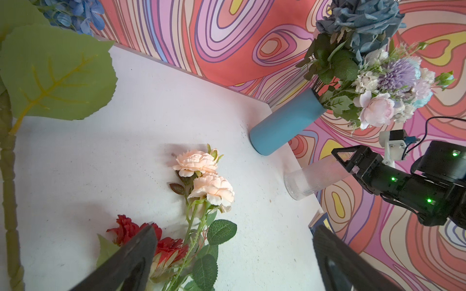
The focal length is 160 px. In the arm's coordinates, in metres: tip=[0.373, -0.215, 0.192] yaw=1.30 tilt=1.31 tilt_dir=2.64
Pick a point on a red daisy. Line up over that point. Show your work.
Red daisy: at (171, 248)
Spot straight below the gripper: (132, 274)
Gap right in the image ≈ 0.013 m
Gap up in the image ≈ 0.016 m
Image right, in the arm's axes = (cos(yaw), sin(yaw)) = (cos(1.30), sin(1.30)) = (0.267, 0.964)
Image up, in the arm's axes = (-sin(yaw), cos(yaw)) = (-0.964, 0.267)
Move = gap right · image right + gap up · image up = 0.013 · (0.267, 0.964) + 0.016 · (-0.964, 0.267) = (-0.012, 0.017) m
Goal = tip + move = (0.373, -0.215) + (-0.012, 0.017) = (0.361, -0.198) m
Length of the move = √((-0.012)² + 0.017²) = 0.021 m
Lined up before moving (within 0.02 m)? 0.021 ≥ 0.02, so no
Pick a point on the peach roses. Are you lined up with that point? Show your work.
Peach roses: at (201, 173)
Spot straight below the gripper: (132, 274)
Gap right in the image ≈ 0.040 m
Gap up in the image ≈ 0.121 m
Image right, in the arm's axes = (cos(yaw), sin(yaw)) = (cos(1.30), sin(1.30)) = (0.267, 0.964)
Image up, in the arm's axes = (-sin(yaw), cos(yaw)) = (-0.964, 0.267)
Move = gap right · image right + gap up · image up = 0.040 · (0.267, 0.964) + 0.121 · (-0.964, 0.267) = (-0.106, 0.071) m
Goal = tip + move = (0.373, -0.215) + (-0.106, 0.071) = (0.267, -0.144) m
Length of the move = √((-0.106)² + 0.071²) = 0.128 m
Lined up (within 0.02 m)? 0.128 ≥ 0.02, so no
